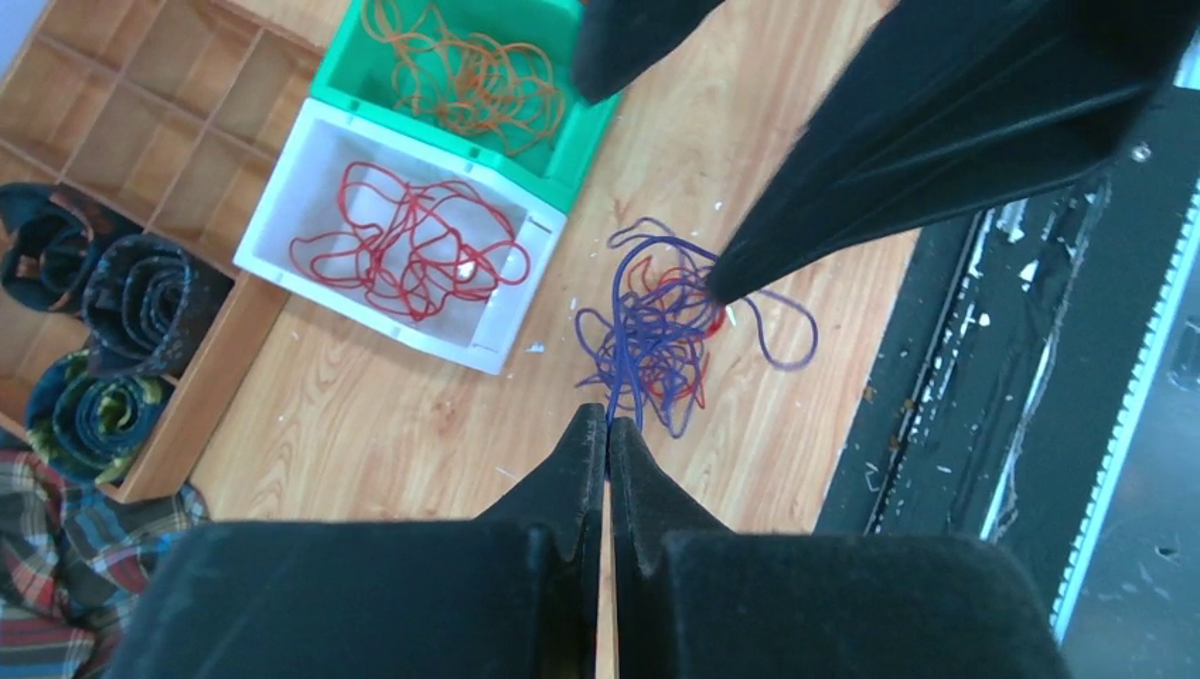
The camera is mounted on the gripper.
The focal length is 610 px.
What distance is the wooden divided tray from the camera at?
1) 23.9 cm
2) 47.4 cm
2)

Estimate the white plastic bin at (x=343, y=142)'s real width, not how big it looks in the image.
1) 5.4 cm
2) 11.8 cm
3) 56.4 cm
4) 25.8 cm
2)

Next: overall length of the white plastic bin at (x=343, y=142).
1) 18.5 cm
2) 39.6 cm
1)

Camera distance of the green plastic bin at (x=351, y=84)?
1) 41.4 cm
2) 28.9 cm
1)

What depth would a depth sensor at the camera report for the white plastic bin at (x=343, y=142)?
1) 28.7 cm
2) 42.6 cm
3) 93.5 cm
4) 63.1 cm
2)

